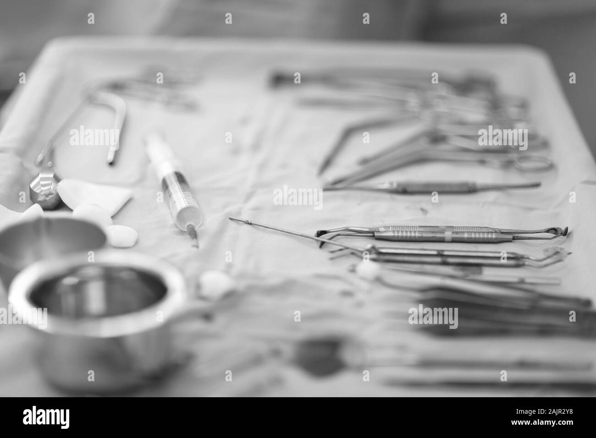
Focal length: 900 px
[request] Estimate the distance that separates the round metal container @ x=101, y=319 and the dental instrument handle @ x=448, y=187. (in cm)
[reply] 30.3 centimeters
[request] Depth ordering question: the round metal container @ x=101, y=319 in front of the dental instrument handle @ x=448, y=187 relative to the camera? (yes/no)
[reply] Yes
[request] what is distance of the syringe to the camera
(in cm)
[reply] 67.6 centimeters
[request] Find the depth of the spot at x=560, y=190. (in cm)
[reply] 70.1 centimeters
[request] How far would I have to move to get from the spot at x=241, y=154 to the syringe @ x=173, y=184 in a straight line in cm?
[reply] 10.1 centimeters
[request] What depth does the camera see the spot at x=2, y=143 at in cm?
[reply] 70.3 centimeters
[request] how far away is the spot at x=258, y=165 from the camera in this shot
(in cm)
[reply] 74.2 centimeters
